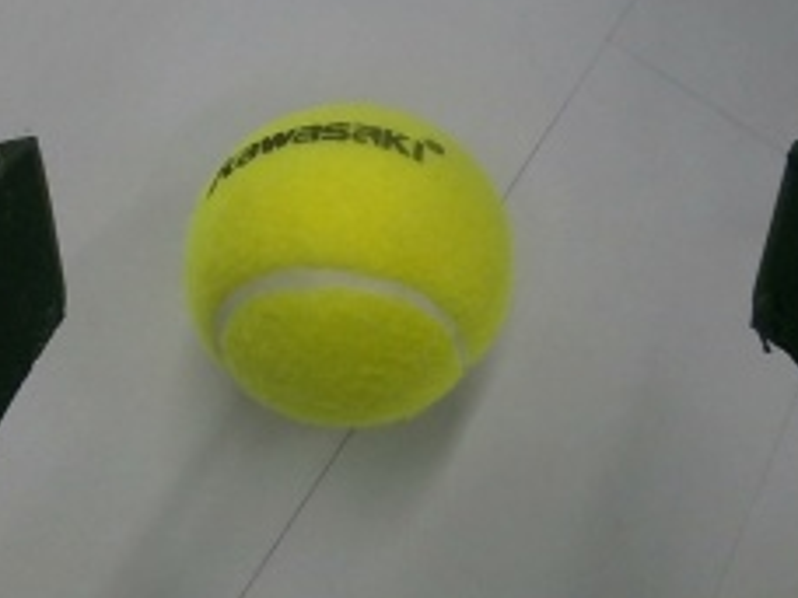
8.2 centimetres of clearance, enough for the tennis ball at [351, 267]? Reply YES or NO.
YES
